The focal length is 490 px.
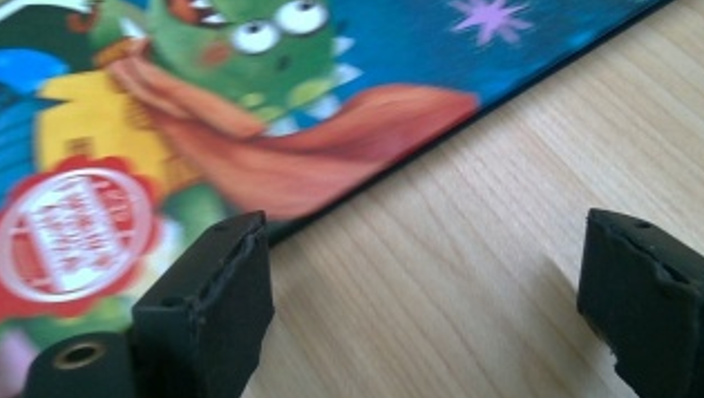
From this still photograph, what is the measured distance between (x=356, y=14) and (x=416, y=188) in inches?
2.27

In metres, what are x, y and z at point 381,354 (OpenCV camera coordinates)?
(0.006, 0.032, 0.099)

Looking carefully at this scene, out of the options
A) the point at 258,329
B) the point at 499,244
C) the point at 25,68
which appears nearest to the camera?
the point at 258,329

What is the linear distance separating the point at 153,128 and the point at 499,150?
8.7 centimetres

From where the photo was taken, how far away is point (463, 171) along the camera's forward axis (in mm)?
117

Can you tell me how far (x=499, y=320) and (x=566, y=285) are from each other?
17 millimetres

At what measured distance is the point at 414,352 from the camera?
0.325 ft

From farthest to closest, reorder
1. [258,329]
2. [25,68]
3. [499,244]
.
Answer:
[25,68], [499,244], [258,329]

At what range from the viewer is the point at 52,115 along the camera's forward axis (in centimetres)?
12.9

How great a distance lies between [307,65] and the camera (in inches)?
5.22

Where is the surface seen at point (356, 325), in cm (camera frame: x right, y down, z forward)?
(0.1, 2.7, 10.2)

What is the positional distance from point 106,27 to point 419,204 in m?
0.099

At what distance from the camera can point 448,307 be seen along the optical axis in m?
0.103

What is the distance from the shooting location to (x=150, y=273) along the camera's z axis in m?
0.095

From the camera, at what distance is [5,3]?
14.7 cm

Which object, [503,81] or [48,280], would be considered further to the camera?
[503,81]

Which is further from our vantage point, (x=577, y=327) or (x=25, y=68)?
(x=25, y=68)

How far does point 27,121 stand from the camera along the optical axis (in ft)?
0.422

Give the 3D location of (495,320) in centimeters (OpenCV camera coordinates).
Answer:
(3.1, 2.6, 10.1)

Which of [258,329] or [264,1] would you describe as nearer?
[258,329]

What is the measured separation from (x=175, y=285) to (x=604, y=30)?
13.1 centimetres

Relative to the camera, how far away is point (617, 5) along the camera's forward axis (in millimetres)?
138
